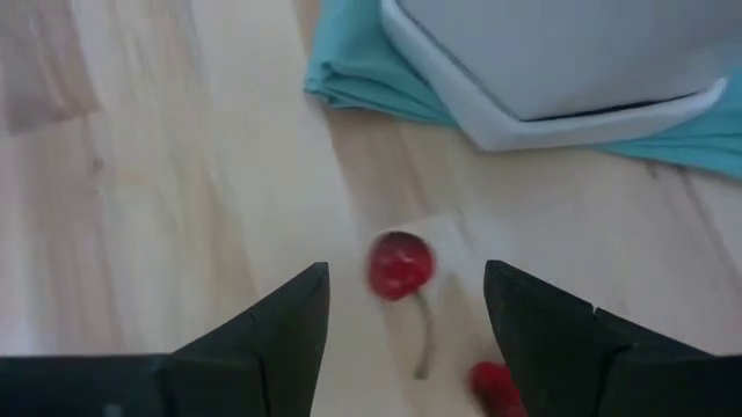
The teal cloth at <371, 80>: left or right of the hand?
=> Left.
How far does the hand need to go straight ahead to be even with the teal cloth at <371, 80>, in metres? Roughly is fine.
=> 0.06 metres.
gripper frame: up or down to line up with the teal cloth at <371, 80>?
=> Up.
